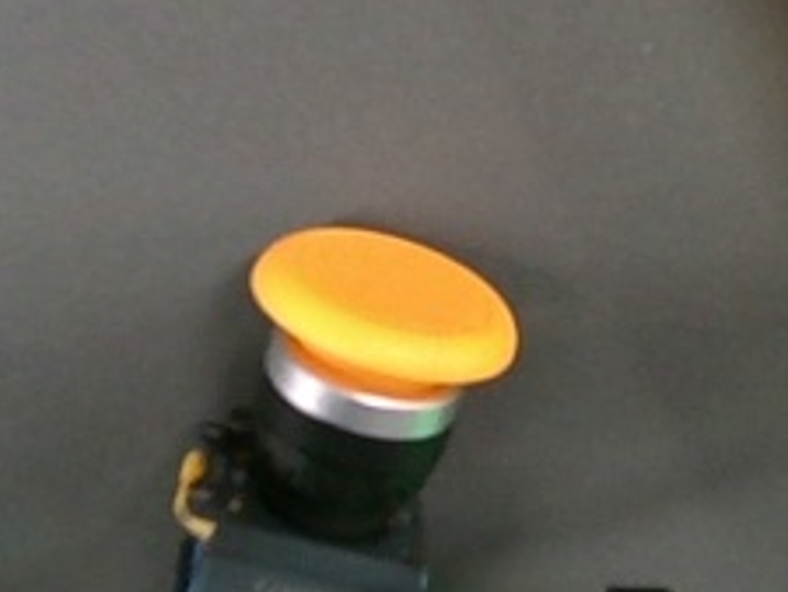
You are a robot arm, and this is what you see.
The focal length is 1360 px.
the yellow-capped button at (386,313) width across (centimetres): 3.8
